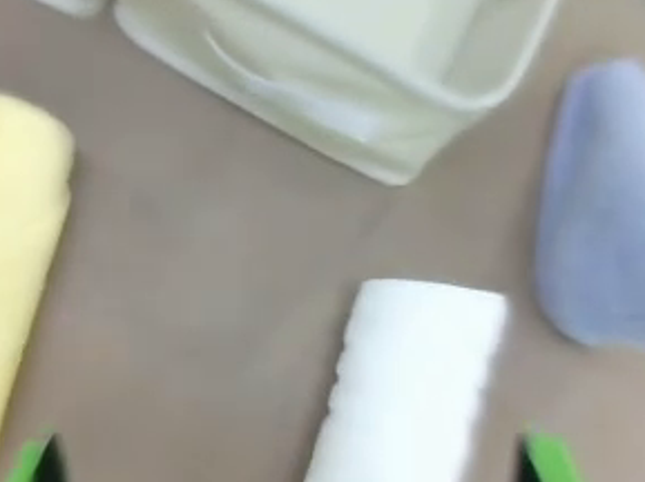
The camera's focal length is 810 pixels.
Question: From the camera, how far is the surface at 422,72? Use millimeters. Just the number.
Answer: 519

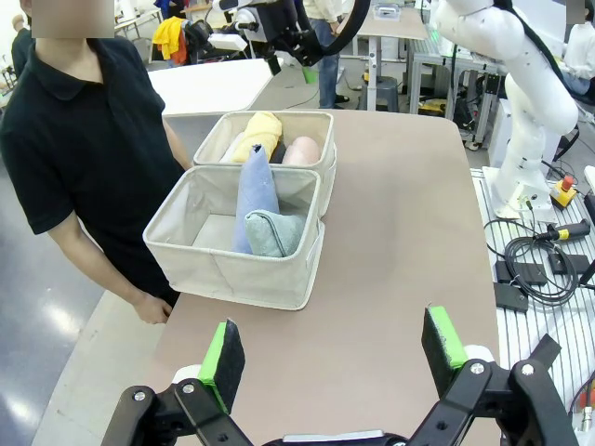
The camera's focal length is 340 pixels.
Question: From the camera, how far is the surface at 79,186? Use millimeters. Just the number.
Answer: 567

